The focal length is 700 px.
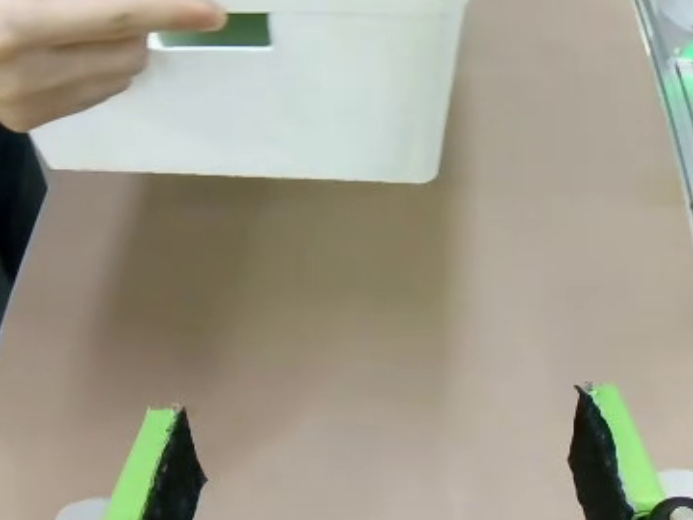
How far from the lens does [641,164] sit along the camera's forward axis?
2.004ft

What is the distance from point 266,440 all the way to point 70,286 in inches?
9.05

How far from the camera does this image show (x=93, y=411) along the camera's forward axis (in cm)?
52.7

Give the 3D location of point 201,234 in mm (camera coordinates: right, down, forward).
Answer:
(-128, -22, 605)

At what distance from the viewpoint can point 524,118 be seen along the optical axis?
64.6cm

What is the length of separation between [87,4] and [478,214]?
0.413 metres

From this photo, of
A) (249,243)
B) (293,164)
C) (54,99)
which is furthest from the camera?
(249,243)

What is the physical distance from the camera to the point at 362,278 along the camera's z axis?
0.572 meters

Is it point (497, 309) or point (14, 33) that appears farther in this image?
point (497, 309)

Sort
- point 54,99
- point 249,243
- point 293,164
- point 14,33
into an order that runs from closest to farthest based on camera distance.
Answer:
point 14,33, point 54,99, point 293,164, point 249,243

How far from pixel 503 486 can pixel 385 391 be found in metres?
0.113

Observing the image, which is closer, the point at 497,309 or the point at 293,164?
the point at 293,164

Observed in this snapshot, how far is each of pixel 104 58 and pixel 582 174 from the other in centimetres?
46.1

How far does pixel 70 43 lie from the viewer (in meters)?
0.262

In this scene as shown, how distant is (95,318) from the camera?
56.9 cm

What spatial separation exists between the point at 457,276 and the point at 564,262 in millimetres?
92

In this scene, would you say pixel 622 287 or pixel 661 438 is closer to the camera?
pixel 661 438

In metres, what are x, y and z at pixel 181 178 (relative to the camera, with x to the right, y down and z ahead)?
(-0.154, -0.076, 0.639)

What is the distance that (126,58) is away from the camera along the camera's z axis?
0.282m

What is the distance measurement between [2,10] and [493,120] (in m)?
0.495

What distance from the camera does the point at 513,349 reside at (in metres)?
0.531

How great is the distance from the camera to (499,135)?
638 millimetres

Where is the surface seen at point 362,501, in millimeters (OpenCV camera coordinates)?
(12, 173, 480)
